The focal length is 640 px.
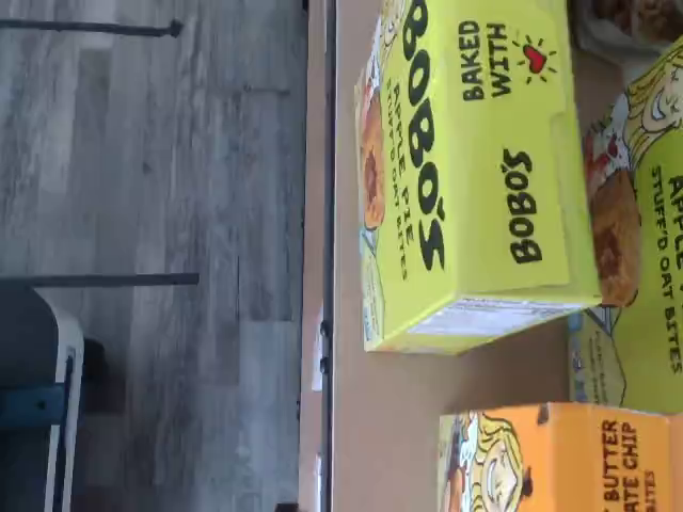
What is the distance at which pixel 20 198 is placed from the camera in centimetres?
107.4

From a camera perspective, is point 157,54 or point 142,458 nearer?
point 142,458

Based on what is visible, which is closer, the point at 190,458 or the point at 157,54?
the point at 190,458

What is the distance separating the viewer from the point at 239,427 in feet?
3.328

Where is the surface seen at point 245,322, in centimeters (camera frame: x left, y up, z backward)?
(17.1, -9.0, -105.0)

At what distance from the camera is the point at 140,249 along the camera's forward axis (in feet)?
3.491

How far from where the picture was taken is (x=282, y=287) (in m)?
1.065

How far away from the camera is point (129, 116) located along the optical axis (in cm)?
111.4

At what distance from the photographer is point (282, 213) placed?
1091mm

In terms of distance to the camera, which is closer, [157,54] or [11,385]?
[11,385]

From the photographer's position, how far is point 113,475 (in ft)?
3.254

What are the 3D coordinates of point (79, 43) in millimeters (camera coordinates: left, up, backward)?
(476, 394, -1138)

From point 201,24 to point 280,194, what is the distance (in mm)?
351

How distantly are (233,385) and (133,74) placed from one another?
1.866ft

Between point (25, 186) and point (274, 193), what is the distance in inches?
16.25

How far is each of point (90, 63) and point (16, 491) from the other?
0.708m

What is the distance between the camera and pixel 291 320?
41.53 inches

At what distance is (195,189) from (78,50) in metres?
0.329

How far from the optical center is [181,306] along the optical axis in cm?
105.0

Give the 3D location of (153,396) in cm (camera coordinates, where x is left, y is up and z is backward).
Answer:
(31.1, -20.3, -101.9)

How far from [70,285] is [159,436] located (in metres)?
0.284
